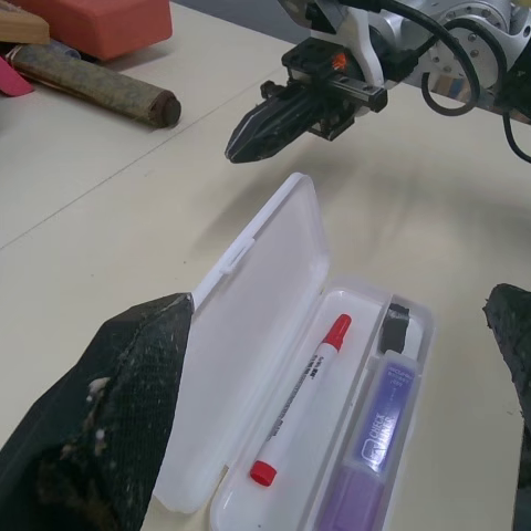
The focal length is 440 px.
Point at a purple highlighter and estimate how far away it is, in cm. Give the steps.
Position in the image: (357, 487)
Edge pixels: (350, 439), (395, 453)
Size in pixels = √((395 − 350)² + (453 − 439)²) = 47 px
True size ≈ 2.7 cm
Depth = focal length × true size ÷ size in pixels = 440 × 2.7 ÷ 47 = 25.3 cm
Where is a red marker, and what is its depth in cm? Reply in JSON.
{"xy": [277, 445], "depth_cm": 24.7}
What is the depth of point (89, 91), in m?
0.447
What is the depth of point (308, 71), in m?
0.293
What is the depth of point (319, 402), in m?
0.272
